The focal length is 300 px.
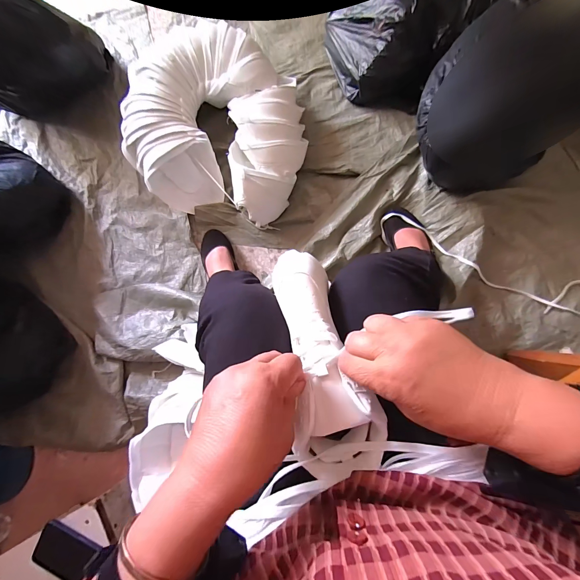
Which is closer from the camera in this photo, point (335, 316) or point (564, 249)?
point (335, 316)

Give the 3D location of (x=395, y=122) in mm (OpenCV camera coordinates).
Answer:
(300, -477, 844)

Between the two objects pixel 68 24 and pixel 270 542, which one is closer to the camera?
pixel 270 542

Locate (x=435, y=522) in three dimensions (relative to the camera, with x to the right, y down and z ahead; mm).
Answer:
(109, 175, 222)

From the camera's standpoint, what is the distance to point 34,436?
2.506ft

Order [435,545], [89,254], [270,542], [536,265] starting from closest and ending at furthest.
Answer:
1. [435,545]
2. [270,542]
3. [536,265]
4. [89,254]

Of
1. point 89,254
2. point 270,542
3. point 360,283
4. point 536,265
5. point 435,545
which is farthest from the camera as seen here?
point 89,254

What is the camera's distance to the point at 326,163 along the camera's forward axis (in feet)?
2.745

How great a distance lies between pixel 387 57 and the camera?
75.4 centimetres

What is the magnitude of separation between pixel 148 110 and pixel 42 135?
19.86 inches

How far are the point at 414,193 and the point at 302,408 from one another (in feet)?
2.278

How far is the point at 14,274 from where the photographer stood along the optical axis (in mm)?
793

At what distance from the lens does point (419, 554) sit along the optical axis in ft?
0.605

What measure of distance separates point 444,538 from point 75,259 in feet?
3.458

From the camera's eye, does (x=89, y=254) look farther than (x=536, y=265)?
Yes

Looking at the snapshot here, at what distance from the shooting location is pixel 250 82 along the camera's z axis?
0.765m

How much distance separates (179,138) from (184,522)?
0.814 meters

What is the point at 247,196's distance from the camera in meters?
0.737

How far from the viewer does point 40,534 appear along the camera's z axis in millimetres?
557

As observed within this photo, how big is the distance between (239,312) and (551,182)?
2.936ft

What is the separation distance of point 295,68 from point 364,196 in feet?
1.563

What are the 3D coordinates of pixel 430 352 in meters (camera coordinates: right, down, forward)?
(0.104, 0.046, 0.220)

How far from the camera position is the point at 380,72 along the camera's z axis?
2.550ft
